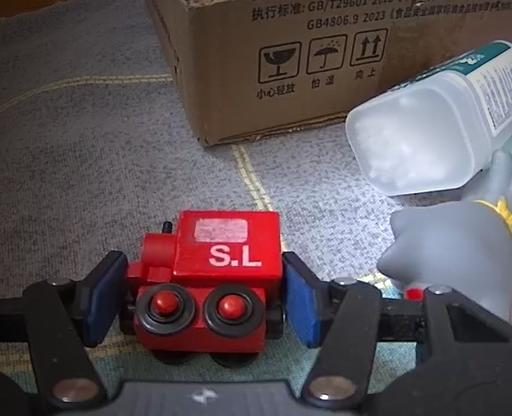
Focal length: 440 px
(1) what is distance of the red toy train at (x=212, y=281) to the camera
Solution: Roughly 0.13 meters
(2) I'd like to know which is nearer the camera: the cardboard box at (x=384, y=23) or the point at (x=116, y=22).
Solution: The cardboard box at (x=384, y=23)
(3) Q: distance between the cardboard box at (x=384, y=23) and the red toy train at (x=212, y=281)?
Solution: Roughly 0.14 meters
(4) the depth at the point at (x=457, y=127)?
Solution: Roughly 0.15 meters
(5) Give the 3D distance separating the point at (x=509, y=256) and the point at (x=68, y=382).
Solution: Roughly 0.14 meters
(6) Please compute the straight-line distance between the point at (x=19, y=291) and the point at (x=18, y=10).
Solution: Roughly 0.28 meters
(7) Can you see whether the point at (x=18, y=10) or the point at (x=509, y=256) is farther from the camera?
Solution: The point at (x=18, y=10)
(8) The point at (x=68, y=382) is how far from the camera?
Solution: Roughly 0.06 meters
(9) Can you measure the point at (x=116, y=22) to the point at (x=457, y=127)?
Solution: Roughly 0.24 meters
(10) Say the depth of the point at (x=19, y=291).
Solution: Roughly 0.15 meters
